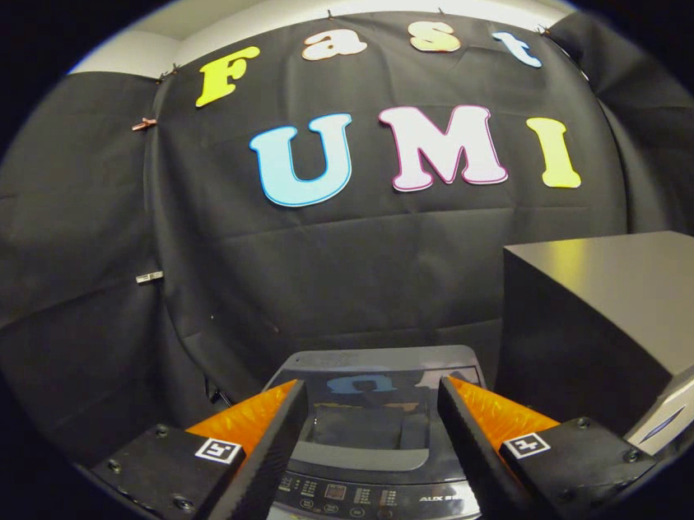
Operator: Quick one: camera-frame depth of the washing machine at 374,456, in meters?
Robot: roughly 0.18 meters
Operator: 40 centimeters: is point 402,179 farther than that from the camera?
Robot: yes
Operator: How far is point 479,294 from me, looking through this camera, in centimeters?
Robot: roughly 75 centimeters
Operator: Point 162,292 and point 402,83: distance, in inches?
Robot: roughly 47 inches
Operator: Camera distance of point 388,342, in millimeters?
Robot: roughly 811 millimeters
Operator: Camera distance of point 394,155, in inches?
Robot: roughly 29 inches
